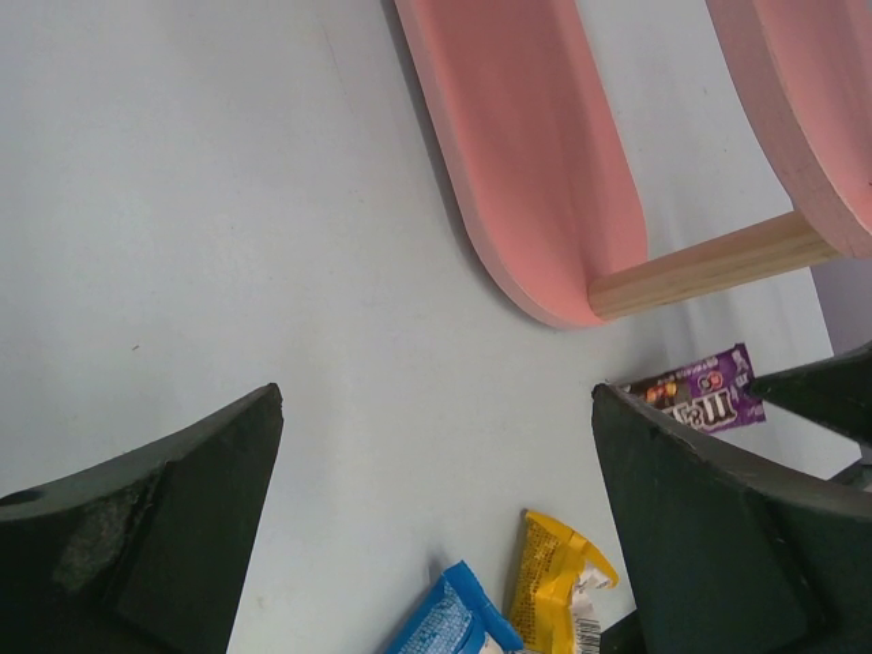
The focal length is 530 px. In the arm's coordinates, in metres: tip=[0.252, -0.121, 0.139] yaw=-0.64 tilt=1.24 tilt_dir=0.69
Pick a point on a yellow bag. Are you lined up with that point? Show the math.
Yellow bag: pixel (562, 557)
Where the gripper would land if it went straight down: (281, 431)
Gap right in the picture ≈ 0.162 m
Gap up in the picture ≈ -0.067 m
Picture right, in the arm's axes = (cos(yaw), sin(yaw)) = (cos(-0.64), sin(-0.64)) = (0.802, -0.597)
Picture up, in the arm's axes = (-sin(yaw), cos(yaw)) = (0.597, 0.802)
Move = gap right × picture right + gap up × picture up = 0.162 × (0.802, -0.597) + (-0.067) × (0.597, 0.802) = (0.090, -0.150) m
New position = tip + move = (0.252, -0.121) + (0.090, -0.150) = (0.342, -0.271) m
Distance to move = √(0.090² + (-0.150)²) = 0.175 m
Lined up (within 0.02 m)? 0.175 ≥ 0.02, so no
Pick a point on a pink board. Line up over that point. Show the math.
Pink board: pixel (507, 68)
Where the gripper would land if it went straight down: (281, 431)
Gap right in the picture ≈ 0.127 m
Gap up in the picture ≈ 0.249 m
Picture right, in the arm's axes = (cos(yaw), sin(yaw)) = (cos(-0.64), sin(-0.64)) = (0.802, -0.597)
Picture up, in the arm's axes = (-sin(yaw), cos(yaw)) = (0.597, 0.802)
Move = gap right × picture right + gap up × picture up = 0.127 × (0.802, -0.597) + 0.249 × (0.597, 0.802) = (0.251, 0.124) m
New position = tip + move = (0.252, -0.121) + (0.251, 0.124) = (0.503, 0.003) m
Distance to move = √(0.251² + 0.124²) = 0.280 m
Lined up to begin with (within 0.02 m)? 0.280 ≥ 0.02, so no
